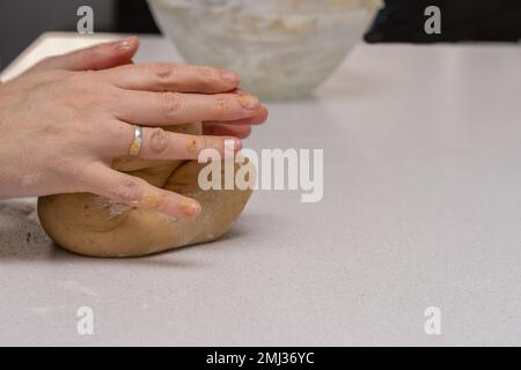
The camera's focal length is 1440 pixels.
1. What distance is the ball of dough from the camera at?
The camera is 82.7 centimetres from the ball of dough.
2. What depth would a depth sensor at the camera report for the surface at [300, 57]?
I'd say 119.4 centimetres.
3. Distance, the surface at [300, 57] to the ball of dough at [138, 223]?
Looks like 40.3 centimetres.
